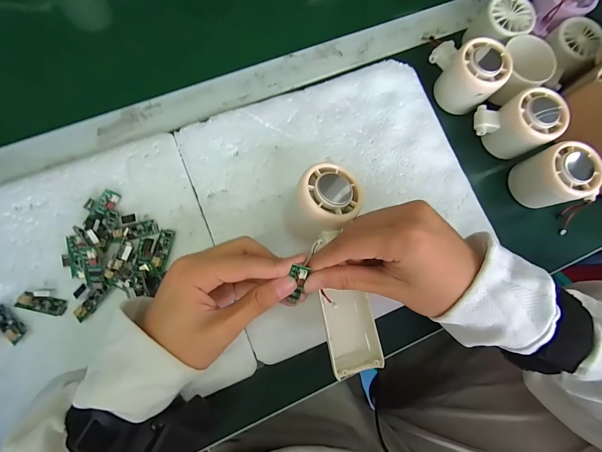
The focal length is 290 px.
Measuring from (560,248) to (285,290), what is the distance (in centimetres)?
31.2

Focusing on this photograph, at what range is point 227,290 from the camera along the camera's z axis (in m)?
0.244

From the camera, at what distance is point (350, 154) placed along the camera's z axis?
31.0cm

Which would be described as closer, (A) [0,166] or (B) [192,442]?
(B) [192,442]

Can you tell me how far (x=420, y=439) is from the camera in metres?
0.353

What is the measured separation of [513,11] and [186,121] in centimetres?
36.8

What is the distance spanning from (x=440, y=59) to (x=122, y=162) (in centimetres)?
34.7

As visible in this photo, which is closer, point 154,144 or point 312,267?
point 312,267

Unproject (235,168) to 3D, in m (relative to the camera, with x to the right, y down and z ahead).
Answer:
(-0.067, -0.058, 0.298)

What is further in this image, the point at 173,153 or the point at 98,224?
the point at 173,153

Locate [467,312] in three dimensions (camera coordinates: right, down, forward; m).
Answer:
(0.111, 0.058, 0.196)

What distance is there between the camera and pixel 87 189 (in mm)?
278

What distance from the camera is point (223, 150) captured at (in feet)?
0.978

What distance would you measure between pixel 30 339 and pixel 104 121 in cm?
21.4

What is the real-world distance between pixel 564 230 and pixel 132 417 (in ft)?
1.424

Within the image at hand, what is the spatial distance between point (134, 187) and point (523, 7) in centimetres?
44.8

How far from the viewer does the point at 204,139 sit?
297 millimetres

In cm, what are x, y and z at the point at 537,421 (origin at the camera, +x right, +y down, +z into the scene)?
(22.1, 18.2, 27.4)

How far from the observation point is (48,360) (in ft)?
0.809

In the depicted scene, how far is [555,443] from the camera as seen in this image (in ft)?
0.853

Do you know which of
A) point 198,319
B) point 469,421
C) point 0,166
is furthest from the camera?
point 469,421

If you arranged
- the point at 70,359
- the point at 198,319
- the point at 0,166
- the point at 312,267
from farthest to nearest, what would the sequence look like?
the point at 0,166 > the point at 70,359 > the point at 312,267 > the point at 198,319

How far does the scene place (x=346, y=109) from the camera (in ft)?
1.059
